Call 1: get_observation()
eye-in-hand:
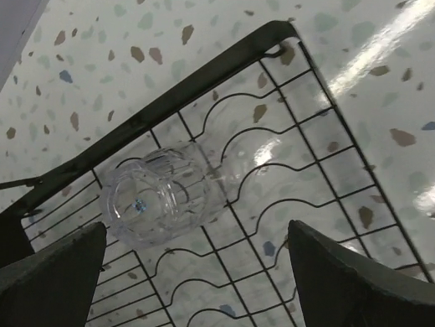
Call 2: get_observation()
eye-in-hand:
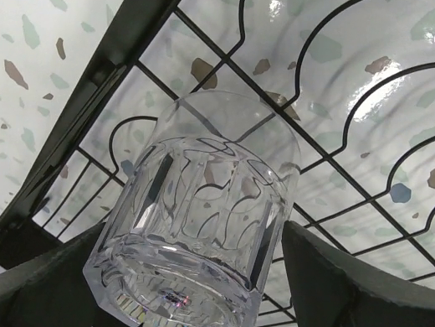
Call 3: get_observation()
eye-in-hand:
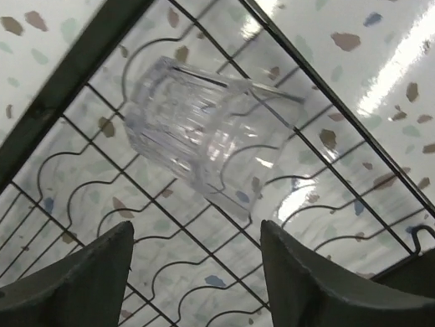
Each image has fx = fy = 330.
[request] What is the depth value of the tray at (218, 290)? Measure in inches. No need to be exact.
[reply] 13
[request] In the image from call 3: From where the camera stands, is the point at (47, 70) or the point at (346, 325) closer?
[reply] point at (346, 325)
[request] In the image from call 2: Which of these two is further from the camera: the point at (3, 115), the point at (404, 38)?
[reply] point at (3, 115)
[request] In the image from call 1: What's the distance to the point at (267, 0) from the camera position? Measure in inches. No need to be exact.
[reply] 12
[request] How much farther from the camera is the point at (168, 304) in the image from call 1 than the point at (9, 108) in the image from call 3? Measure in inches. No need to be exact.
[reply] 3
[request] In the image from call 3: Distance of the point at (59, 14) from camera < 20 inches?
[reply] yes
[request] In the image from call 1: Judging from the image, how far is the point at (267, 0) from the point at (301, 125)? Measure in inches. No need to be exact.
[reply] 5
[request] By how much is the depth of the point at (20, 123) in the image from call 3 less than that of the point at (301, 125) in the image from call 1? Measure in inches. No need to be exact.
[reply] 3
